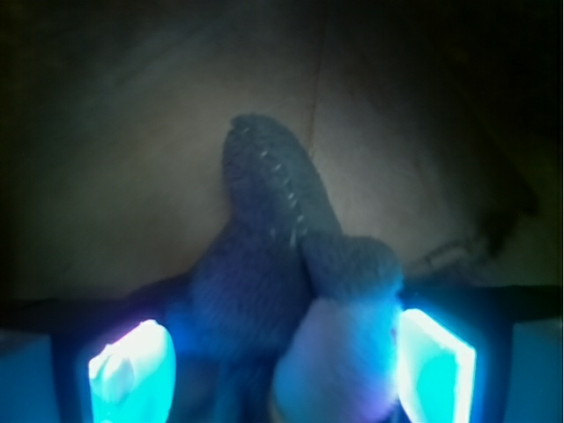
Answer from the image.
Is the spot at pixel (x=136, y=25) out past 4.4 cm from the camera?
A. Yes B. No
A
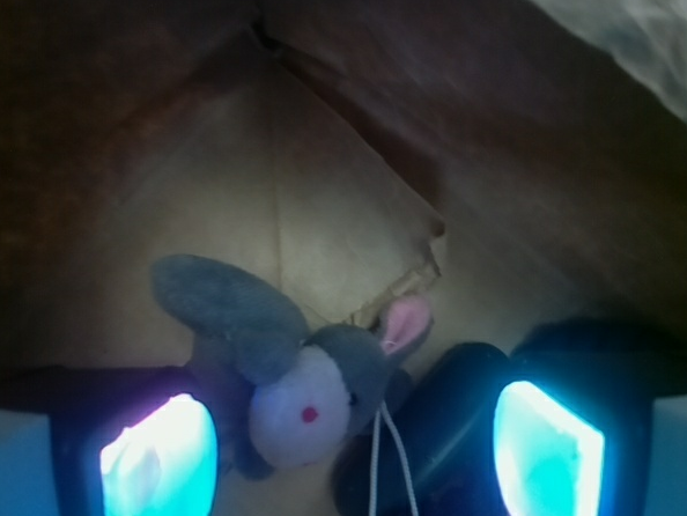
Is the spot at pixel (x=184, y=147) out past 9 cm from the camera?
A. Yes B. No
A
